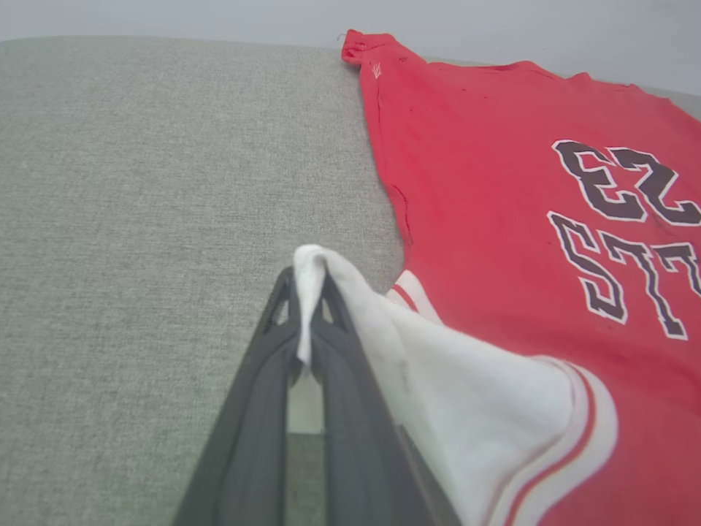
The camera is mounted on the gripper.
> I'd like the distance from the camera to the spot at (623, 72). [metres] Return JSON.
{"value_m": 0.610}
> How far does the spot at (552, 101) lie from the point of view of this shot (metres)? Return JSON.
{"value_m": 0.336}
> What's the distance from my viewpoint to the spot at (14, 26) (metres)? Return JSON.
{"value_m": 0.449}
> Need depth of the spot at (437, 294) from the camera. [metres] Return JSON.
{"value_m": 0.173}
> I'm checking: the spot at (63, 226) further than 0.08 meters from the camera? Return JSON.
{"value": true}
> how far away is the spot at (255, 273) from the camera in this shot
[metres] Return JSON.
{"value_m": 0.170}
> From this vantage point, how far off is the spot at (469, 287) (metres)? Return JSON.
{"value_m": 0.180}
